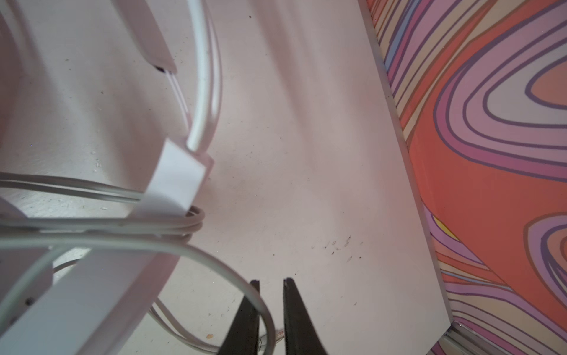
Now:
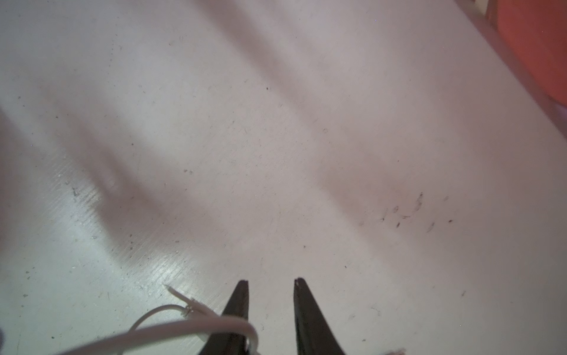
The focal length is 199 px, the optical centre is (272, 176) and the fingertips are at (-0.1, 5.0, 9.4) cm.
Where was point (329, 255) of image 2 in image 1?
[287, 264]
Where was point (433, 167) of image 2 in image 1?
[360, 222]
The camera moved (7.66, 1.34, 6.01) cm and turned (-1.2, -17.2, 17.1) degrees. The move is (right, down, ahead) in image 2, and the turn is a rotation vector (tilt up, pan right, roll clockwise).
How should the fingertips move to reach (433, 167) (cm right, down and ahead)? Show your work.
In image 1: (360, 222)
Lens distortion: small, but non-square pixels can throw off triangulation
Estimated depth: about 19.9 cm
Right of the camera = (x - centre x) * depth / focal length = (433 - 272) * 19.9 / 199 = 16.1 cm
Down from the camera = (y - centre y) * depth / focal length = (167 - 176) * 19.9 / 199 = -0.9 cm
From the fingertips = (right, down, depth) - fingertips = (16.1, -0.9, 19.9) - (-0.1, 5.0, 9.4) = (16.2, -5.9, 10.5) cm
Between the fingers? no
